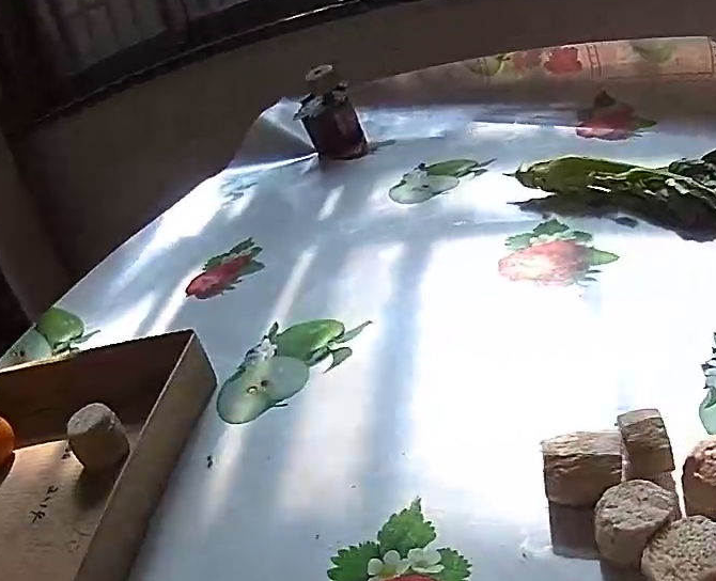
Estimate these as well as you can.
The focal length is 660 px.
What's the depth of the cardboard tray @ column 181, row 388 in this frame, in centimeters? It's 34.1 centimeters away.
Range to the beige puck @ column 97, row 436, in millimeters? It's 333 millimeters away.
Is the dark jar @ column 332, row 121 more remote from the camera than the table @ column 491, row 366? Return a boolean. true
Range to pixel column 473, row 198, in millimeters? It's 498 millimeters away.
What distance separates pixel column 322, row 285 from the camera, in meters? 0.444 meters from the camera.
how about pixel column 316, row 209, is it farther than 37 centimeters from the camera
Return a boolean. true
